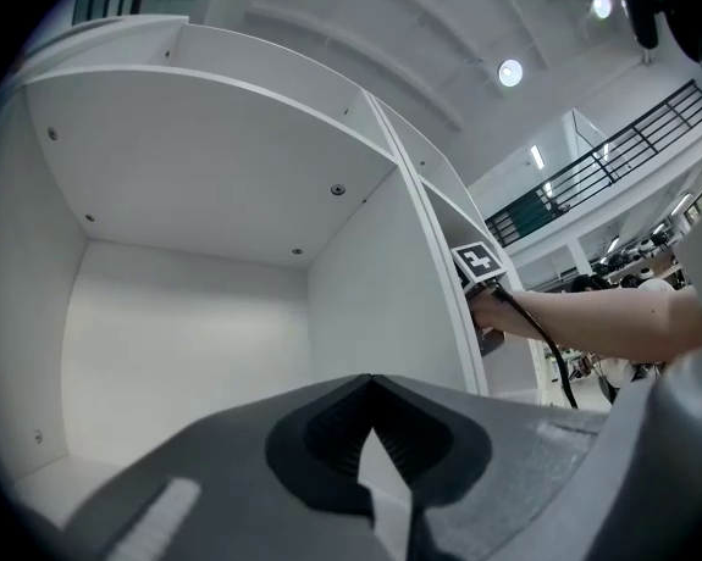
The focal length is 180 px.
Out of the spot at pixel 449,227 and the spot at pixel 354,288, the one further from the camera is the spot at pixel 449,227.
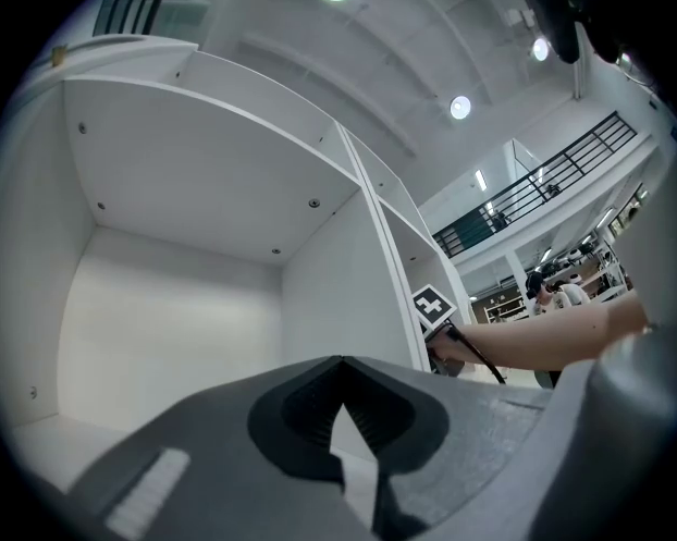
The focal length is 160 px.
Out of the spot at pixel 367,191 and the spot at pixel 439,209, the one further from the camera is the spot at pixel 439,209.
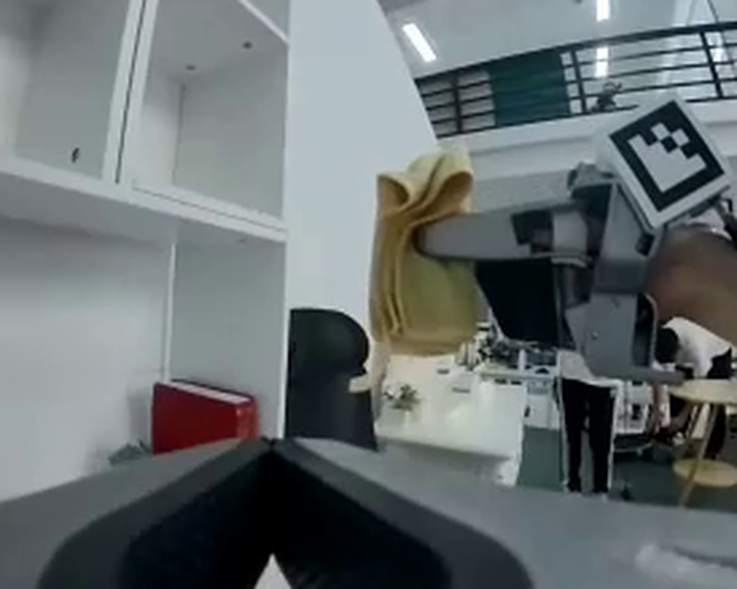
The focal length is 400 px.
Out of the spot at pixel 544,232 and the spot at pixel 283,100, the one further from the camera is the spot at pixel 283,100.
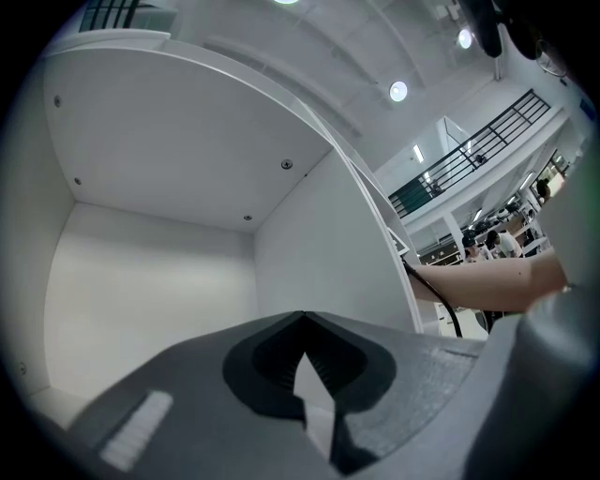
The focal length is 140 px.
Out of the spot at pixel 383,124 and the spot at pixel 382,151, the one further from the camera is the spot at pixel 382,151.
